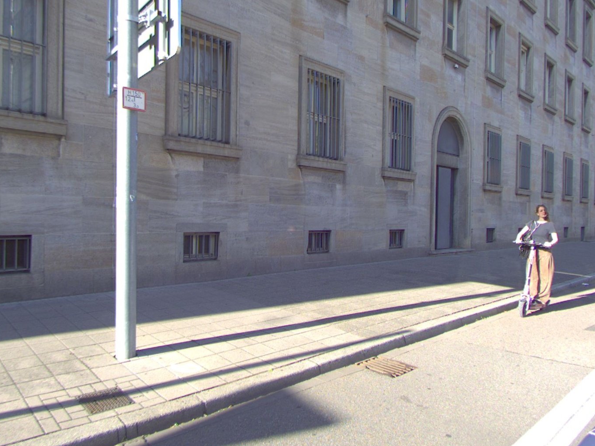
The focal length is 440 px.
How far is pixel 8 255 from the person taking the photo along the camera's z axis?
5852 mm

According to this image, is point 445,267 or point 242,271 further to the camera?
point 445,267

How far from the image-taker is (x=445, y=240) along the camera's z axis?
50.7ft

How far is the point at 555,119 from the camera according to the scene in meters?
22.6

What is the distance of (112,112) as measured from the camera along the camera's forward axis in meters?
6.57

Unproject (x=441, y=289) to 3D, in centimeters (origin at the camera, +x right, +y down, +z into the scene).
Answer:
(266, 119, 845)

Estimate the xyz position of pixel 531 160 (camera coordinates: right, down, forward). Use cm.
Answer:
(1016, -262, 2021)

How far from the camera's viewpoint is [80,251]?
6416mm

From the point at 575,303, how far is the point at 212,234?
6692 mm

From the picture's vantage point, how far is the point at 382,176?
12.2 metres

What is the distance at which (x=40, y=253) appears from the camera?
601 cm

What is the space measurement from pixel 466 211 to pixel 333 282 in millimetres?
9406

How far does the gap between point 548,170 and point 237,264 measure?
19.1 meters

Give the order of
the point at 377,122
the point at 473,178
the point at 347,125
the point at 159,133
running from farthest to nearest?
1. the point at 473,178
2. the point at 377,122
3. the point at 347,125
4. the point at 159,133

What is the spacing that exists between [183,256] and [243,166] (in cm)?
217

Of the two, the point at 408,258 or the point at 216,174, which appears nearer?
the point at 216,174

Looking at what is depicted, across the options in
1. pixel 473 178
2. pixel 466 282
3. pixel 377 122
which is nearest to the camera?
pixel 466 282

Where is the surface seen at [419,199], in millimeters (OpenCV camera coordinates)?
(3624, -701, 13604)

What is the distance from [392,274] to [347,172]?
108 inches

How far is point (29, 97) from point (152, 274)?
3.26 m

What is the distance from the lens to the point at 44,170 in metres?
6.00

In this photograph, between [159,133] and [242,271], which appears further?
[242,271]

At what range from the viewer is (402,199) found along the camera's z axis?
42.7 ft
